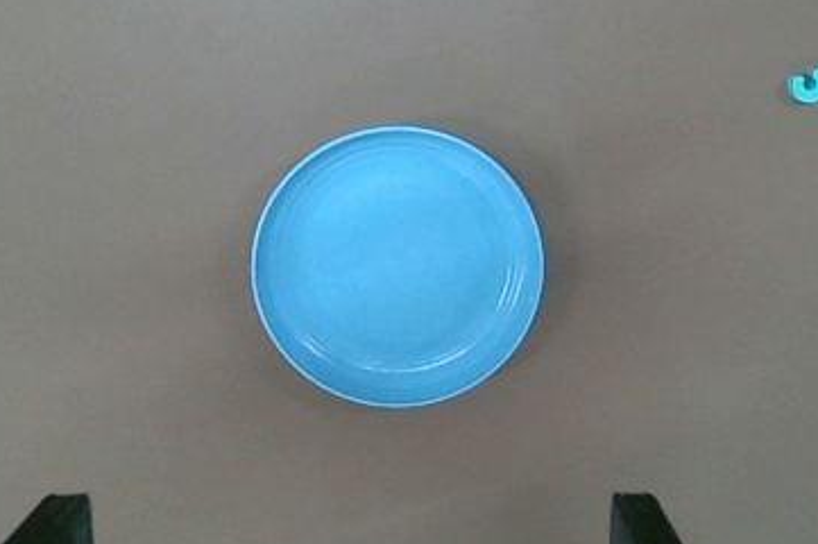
Looking down the gripper's axis, the fingertips are behind the blue plate @ (395,248) by 447 mm.
